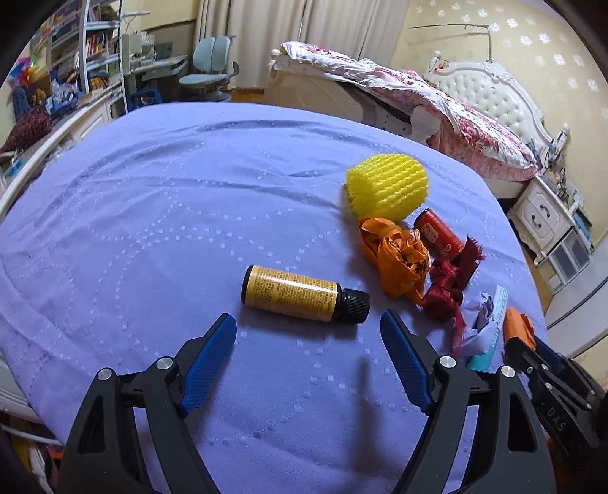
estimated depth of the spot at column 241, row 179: 20 centimetres.
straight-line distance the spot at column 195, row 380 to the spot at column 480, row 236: 29 centimetres.
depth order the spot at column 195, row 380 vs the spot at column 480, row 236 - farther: The spot at column 480, row 236.
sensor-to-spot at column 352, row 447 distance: 9 centimetres.
